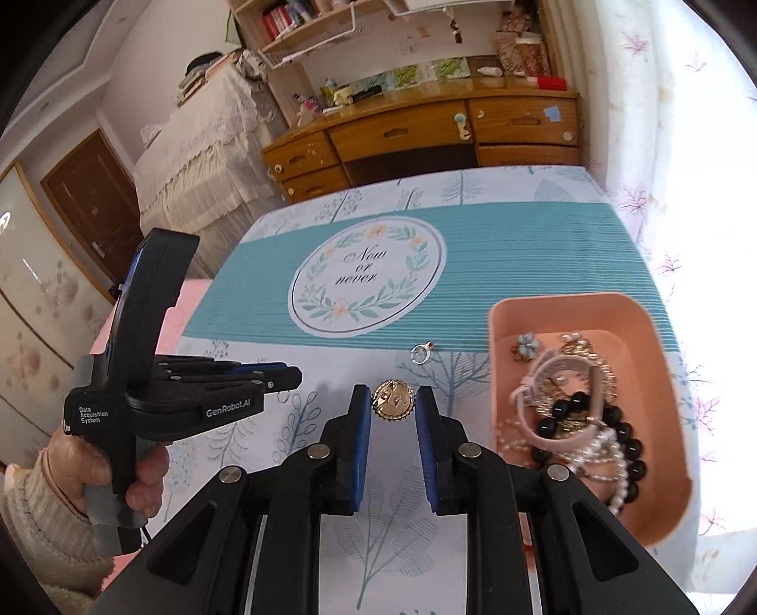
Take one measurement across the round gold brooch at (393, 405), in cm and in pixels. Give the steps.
Physical size ~ 1.8 cm
Edges: (393, 380), (393, 420)
Size in pixels = 420 - 380 = 40 px
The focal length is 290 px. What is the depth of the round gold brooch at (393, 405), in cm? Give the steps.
Depth = focal length * physical size / size in pixels = 290 * 1.8 / 40 = 13.1 cm
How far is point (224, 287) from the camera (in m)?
0.443
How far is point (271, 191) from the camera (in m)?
1.176
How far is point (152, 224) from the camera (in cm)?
147.5
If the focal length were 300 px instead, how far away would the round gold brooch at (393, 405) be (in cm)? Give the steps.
Depth = focal length * physical size / size in pixels = 300 * 1.8 / 40 = 13.5 cm
